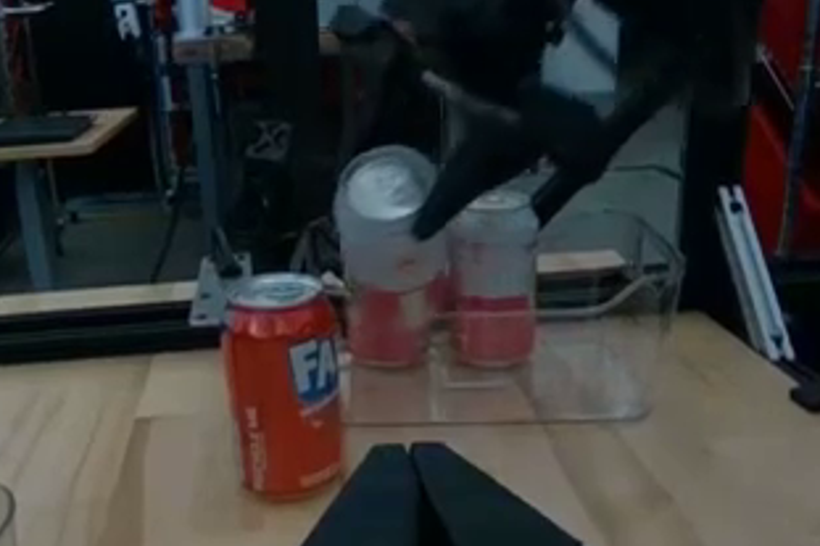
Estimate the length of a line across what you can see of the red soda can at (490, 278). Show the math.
Real size ≈ 5.3 cm
Opposite edges: (454, 278), (533, 278)
Size in pixels = 533 - 454 = 79 px
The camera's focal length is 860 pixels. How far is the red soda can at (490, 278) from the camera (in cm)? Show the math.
Depth = focal length · real size / size in pixels = 860 · 5.3 / 79 = 57.7 cm
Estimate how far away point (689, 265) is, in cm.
73.6
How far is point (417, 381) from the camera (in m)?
0.587
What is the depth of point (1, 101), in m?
3.033
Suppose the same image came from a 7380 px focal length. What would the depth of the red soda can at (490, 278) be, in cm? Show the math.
Depth = focal length · real size / size in pixels = 7380 · 5.3 / 79 = 495.1 cm
